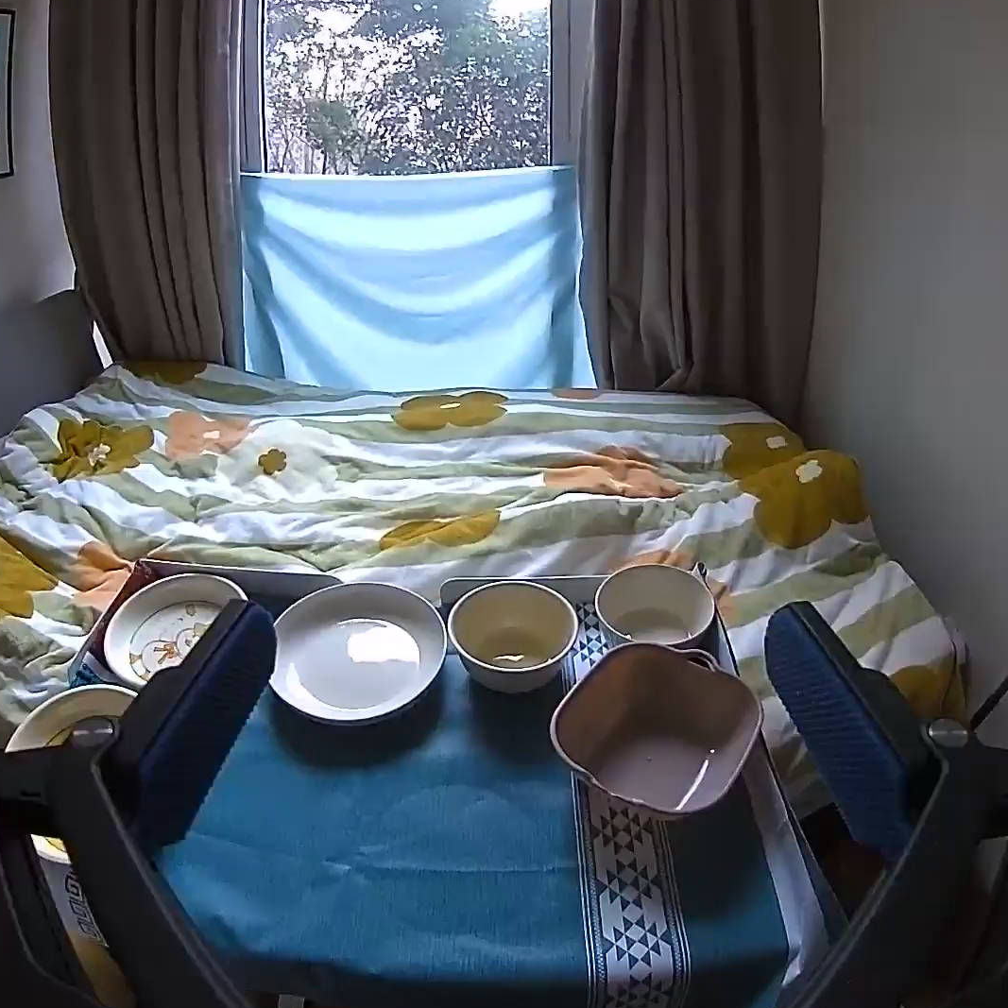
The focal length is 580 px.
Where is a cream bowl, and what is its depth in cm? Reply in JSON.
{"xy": [513, 634], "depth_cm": 53.7}
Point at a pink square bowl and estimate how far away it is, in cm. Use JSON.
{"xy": [659, 730], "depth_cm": 44.8}
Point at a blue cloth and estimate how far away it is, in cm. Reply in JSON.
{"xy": [423, 837], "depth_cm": 36.2}
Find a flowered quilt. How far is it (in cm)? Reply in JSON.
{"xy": [423, 478], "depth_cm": 116.9}
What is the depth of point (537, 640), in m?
0.529
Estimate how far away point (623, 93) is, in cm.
123.1
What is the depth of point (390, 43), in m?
1.329
